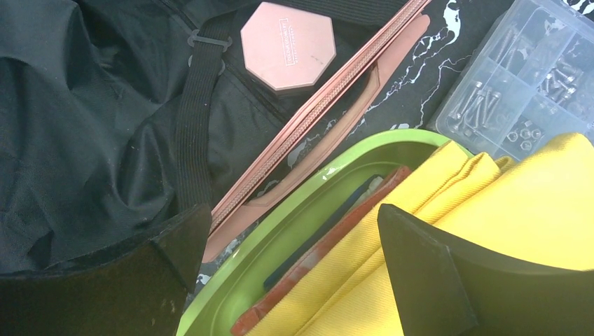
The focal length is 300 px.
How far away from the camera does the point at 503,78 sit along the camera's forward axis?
242 millimetres

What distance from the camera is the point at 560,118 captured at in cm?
23.9

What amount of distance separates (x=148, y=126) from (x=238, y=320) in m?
0.164

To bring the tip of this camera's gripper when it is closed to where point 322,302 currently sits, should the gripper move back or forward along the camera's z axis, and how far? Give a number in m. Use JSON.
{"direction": "forward", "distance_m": 0.028}

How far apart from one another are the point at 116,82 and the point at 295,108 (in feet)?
0.481

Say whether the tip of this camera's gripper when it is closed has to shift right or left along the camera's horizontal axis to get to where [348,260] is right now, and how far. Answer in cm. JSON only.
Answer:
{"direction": "right", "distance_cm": 3.2}

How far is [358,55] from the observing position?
0.169 meters

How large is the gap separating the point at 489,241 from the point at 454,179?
0.125ft

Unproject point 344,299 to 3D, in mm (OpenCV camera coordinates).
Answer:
(26, 71, 168)

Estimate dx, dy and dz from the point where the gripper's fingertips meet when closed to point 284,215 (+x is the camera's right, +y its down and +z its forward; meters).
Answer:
(-0.007, 0.009, 0.044)

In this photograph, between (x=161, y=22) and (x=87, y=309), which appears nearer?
(x=87, y=309)

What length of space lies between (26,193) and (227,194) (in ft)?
0.495

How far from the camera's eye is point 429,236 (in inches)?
3.81

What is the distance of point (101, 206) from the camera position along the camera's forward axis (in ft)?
0.802

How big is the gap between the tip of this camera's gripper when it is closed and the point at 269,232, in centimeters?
5.1

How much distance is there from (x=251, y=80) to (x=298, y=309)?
0.537ft

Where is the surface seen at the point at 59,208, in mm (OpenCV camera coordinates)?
(-170, 26, 214)

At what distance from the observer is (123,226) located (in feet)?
0.822

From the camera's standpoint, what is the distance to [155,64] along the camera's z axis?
0.826ft

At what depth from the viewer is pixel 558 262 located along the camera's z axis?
0.170 meters

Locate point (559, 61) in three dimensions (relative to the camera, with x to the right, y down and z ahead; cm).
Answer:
(20.9, -8.8, 24.0)

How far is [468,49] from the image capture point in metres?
0.275

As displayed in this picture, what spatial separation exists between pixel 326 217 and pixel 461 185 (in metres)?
0.123

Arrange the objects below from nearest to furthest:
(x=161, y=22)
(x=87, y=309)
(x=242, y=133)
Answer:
(x=87, y=309) < (x=242, y=133) < (x=161, y=22)

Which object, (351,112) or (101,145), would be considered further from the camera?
(101,145)

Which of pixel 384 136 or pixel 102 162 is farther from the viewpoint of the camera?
pixel 102 162

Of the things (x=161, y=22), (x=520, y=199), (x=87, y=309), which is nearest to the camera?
(x=87, y=309)
